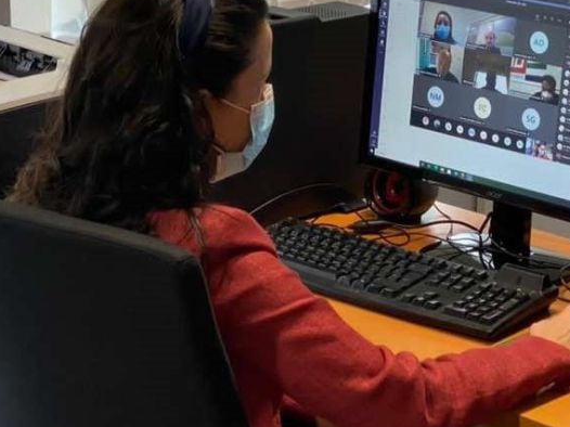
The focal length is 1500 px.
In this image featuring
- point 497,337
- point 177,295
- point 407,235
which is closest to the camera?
point 177,295

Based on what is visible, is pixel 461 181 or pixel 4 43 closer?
pixel 461 181

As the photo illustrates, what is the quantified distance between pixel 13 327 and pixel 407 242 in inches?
38.3

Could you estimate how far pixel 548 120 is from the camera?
215 cm

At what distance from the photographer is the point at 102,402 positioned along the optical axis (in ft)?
5.05

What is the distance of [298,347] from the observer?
1629 millimetres

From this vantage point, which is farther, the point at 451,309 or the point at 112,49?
the point at 451,309

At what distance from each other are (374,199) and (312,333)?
2.92 feet

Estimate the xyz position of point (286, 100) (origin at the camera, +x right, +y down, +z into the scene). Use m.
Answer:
(0.00, -0.19, 2.50)

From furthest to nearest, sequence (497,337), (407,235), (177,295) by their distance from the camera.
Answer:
(407,235) → (497,337) → (177,295)

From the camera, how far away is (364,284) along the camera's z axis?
85.3 inches

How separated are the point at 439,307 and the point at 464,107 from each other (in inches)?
13.4

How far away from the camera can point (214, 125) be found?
1697 mm

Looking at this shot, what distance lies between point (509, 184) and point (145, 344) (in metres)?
0.90

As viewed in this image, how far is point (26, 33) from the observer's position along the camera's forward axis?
2.77m

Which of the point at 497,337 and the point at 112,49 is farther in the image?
the point at 497,337

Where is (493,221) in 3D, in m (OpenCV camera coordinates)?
(0.33, 0.01, 2.34)

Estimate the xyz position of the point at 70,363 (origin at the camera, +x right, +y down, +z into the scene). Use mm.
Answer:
(-215, 151, 1531)

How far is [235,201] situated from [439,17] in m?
0.48

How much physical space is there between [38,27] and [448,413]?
1.91 meters

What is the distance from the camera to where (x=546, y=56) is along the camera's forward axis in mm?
2126

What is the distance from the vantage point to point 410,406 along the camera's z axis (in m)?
1.71

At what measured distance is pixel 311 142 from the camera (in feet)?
8.43
